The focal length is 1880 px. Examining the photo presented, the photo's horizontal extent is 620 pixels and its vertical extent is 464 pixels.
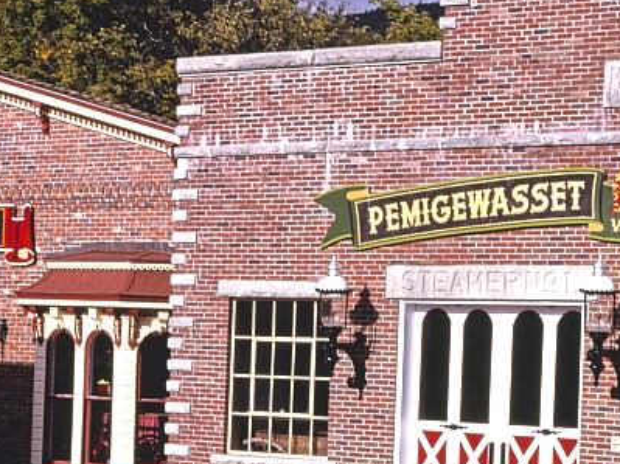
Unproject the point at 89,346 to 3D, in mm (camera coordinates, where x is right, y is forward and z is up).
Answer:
(-2945, 25115, -1537)

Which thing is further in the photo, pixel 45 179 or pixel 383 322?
pixel 45 179

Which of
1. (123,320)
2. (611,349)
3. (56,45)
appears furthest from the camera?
(56,45)

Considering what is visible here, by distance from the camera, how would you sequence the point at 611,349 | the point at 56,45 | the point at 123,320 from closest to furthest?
the point at 611,349
the point at 123,320
the point at 56,45

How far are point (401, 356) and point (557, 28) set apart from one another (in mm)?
4007

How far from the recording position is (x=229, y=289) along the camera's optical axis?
2230 centimetres

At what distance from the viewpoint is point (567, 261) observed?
20.0m

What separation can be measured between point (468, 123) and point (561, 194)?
1453mm

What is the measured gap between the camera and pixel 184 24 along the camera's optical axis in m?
46.5

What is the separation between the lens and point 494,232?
20479 millimetres

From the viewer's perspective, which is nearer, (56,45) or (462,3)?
(462,3)

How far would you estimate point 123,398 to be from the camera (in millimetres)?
24774

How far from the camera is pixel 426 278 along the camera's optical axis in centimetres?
2084

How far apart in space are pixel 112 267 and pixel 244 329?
3.34 m

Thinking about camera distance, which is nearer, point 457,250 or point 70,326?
point 457,250

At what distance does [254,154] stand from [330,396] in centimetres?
307

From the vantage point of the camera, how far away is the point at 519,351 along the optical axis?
20398 millimetres

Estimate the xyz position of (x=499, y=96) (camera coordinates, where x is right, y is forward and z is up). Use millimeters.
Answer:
(2078, 20588, 1481)

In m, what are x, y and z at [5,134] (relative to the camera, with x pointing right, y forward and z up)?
(-4.24, 26.36, 1.36)

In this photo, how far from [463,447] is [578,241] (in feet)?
8.70

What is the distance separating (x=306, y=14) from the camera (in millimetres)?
47149

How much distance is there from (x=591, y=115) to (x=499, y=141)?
1.08 m

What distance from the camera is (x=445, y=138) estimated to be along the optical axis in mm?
20854
